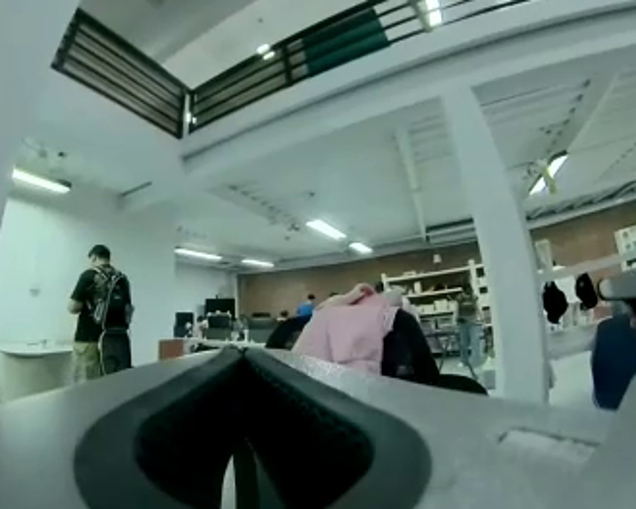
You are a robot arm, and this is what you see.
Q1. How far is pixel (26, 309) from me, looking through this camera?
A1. Pixel (26, 309) sits about 6.4 feet away.

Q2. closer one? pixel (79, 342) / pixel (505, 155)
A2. The closer one is pixel (79, 342).

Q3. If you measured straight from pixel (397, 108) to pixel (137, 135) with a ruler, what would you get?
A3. Estimated: 7.1 feet.

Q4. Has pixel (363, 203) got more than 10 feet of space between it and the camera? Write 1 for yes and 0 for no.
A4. 1

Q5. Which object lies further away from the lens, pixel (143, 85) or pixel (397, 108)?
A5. Pixel (143, 85) lies farther out.

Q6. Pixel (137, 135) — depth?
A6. That's 6.8 feet.

